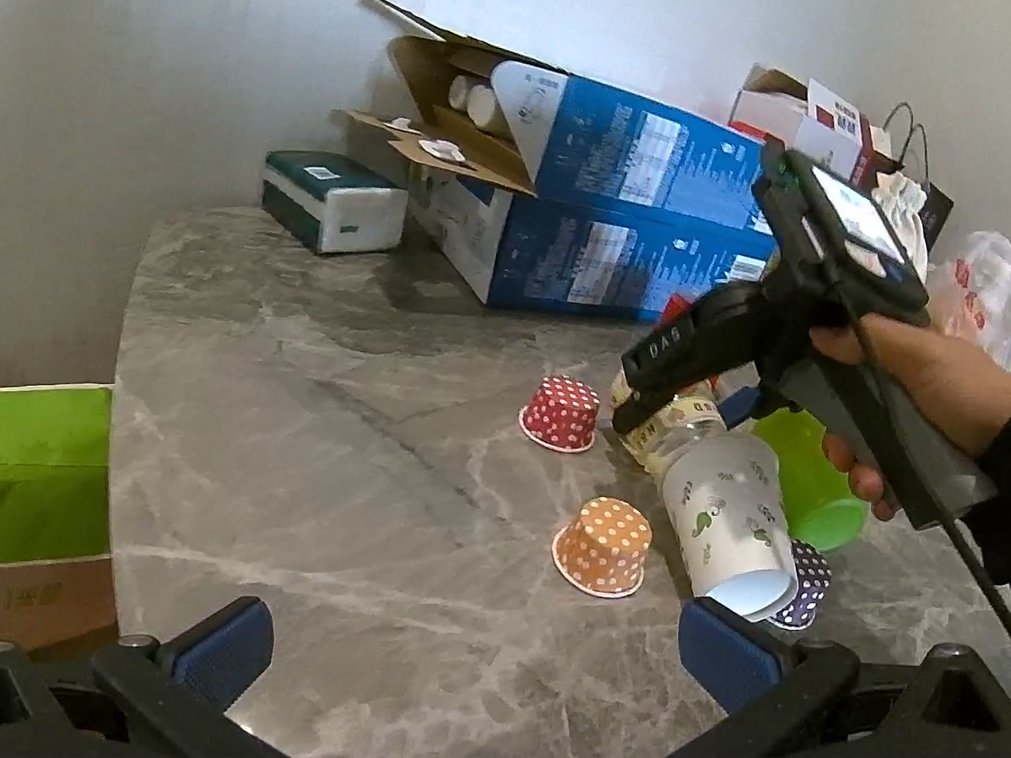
Q1. How wide does the orange dotted cup near (x=602, y=547) measure? I need it in mm.
A1. 48 millimetres

